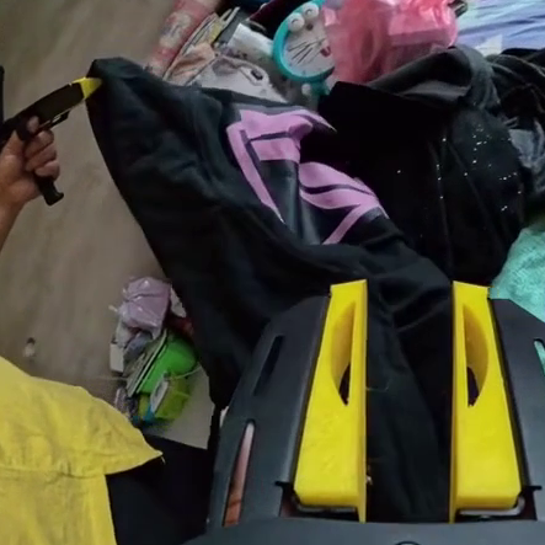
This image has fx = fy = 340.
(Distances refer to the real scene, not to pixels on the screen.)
| measured distance the spot at pixel <287, 92> to the spot at pixel <476, 482> | 1.007 metres |
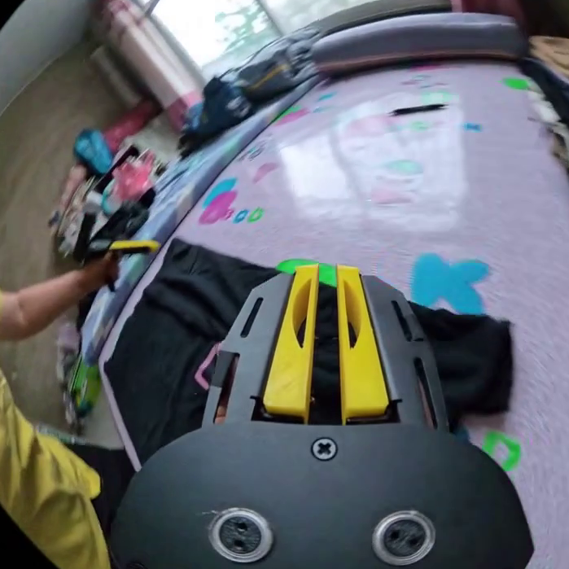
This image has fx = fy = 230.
| measured distance the spot at pixel <218, 98> to the spot at pixel <257, 206> | 0.793 metres |
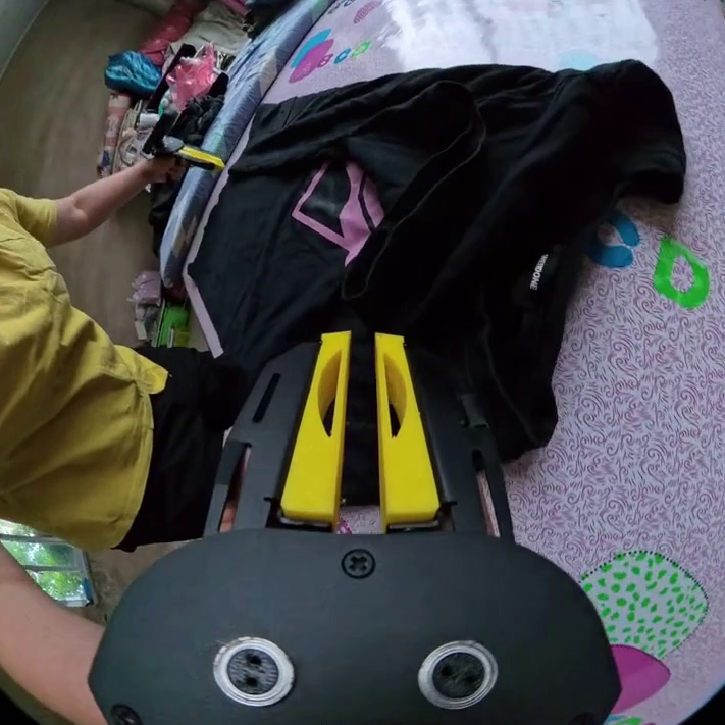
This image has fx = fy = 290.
| measured distance the spot at pixel <283, 209> to the spot at pixel <341, 204> | 0.129 metres |
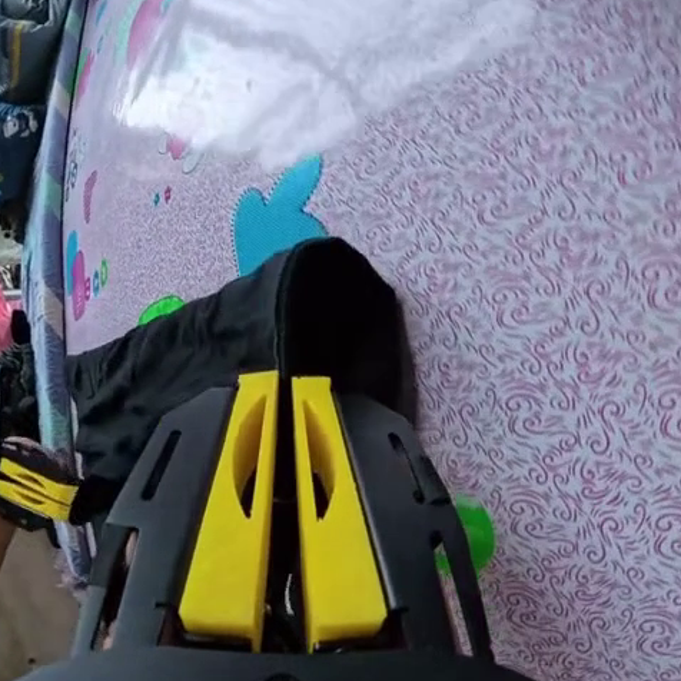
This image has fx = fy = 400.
| measured distance the spot at pixel <243, 585> to the spot at pixel <205, 494> | 0.022 metres |
